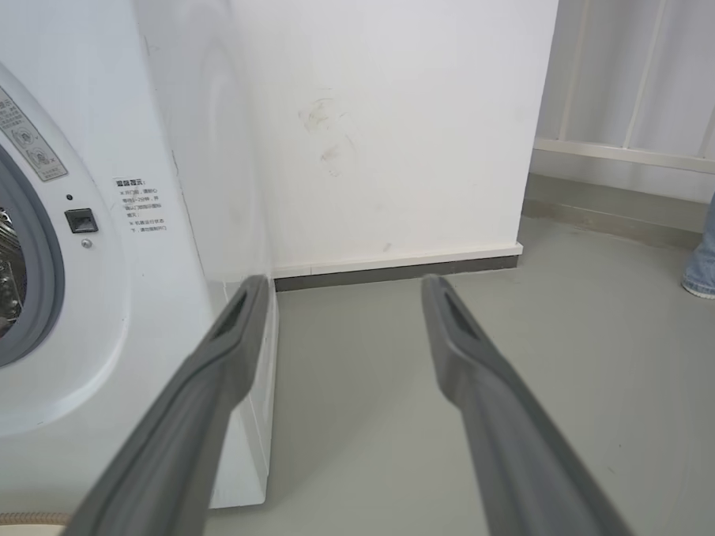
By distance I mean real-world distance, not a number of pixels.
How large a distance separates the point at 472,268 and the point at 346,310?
1.258ft

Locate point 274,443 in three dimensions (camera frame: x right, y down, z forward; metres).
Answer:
(-0.146, 0.307, 0.680)

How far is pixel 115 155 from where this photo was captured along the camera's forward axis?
0.294 metres

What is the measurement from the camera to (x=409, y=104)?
0.867 meters

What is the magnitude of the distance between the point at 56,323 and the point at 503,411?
18.24 inches

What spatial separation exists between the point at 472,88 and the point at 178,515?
0.955 m

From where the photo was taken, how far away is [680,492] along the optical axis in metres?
0.588

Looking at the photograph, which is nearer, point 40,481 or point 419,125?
point 40,481

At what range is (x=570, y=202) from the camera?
1.443 meters

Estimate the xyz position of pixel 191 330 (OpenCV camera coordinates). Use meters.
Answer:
(-0.168, 0.063, 0.388)

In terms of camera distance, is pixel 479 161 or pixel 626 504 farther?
pixel 479 161

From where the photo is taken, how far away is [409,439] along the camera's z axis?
2.230 ft

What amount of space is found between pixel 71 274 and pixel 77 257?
2.2 centimetres

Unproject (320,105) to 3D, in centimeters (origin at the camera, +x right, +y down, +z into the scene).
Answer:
(-8.3, -35.6, 85.0)

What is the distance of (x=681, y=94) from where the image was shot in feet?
4.189

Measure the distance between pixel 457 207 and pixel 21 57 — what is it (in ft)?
2.935

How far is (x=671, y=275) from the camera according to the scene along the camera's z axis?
3.589 feet

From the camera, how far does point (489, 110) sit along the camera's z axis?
89.2 cm

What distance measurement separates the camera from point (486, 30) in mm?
807

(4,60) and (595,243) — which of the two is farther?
(595,243)

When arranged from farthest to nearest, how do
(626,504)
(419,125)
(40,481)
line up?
(419,125) > (626,504) > (40,481)

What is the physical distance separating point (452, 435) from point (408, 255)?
0.497 m

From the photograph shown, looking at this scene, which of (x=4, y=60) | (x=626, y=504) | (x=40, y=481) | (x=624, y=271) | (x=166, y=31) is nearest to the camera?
(x=4, y=60)
